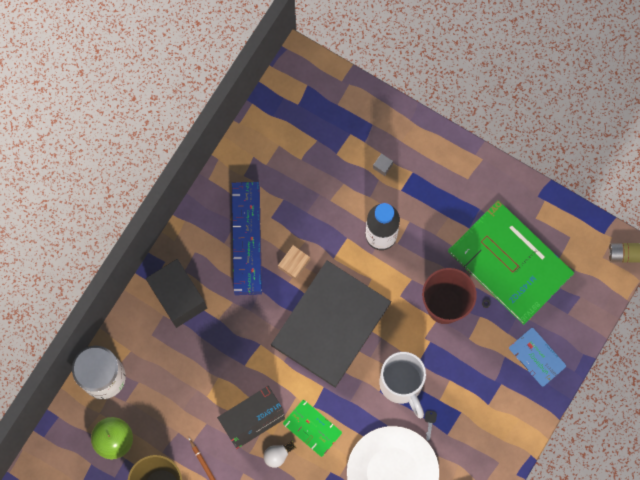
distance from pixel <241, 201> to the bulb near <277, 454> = 43 centimeters.
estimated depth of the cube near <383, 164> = 284 centimeters.
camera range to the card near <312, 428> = 278 centimeters.
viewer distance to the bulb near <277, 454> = 273 centimeters.
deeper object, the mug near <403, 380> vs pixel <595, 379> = Pixel <595, 379>.
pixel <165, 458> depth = 266 centimeters.
